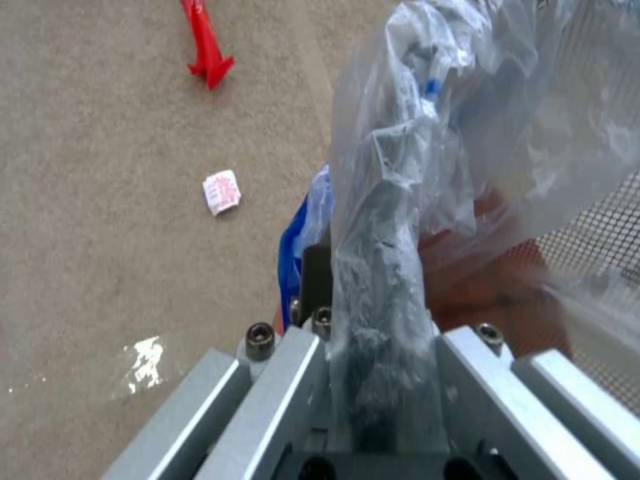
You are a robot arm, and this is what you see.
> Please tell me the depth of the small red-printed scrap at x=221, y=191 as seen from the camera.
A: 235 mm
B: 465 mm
B
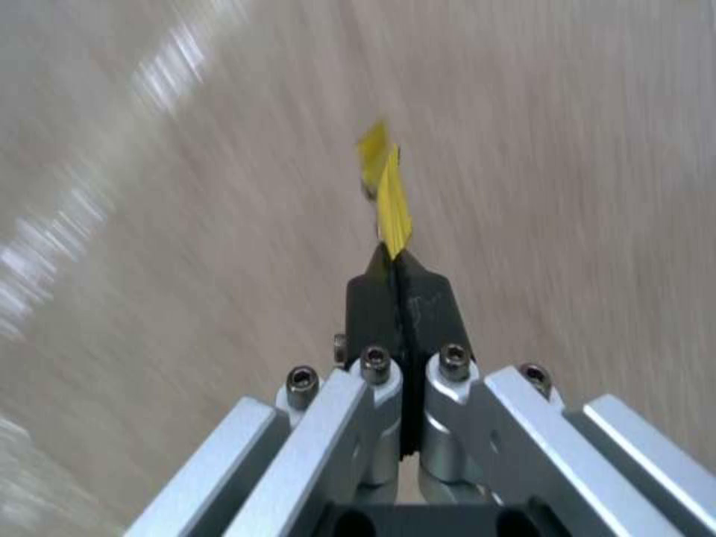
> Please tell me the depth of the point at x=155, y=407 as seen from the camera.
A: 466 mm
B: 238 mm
B
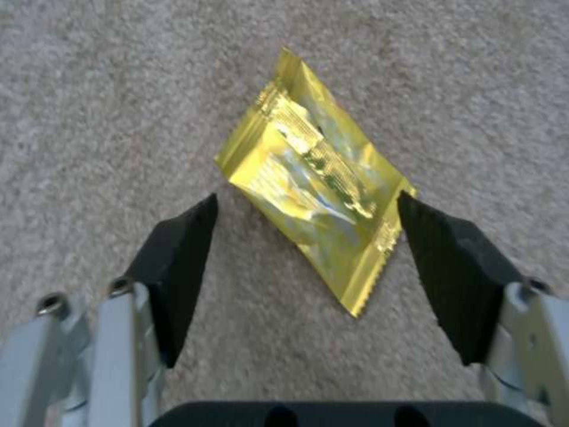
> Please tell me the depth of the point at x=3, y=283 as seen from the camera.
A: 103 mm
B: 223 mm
A
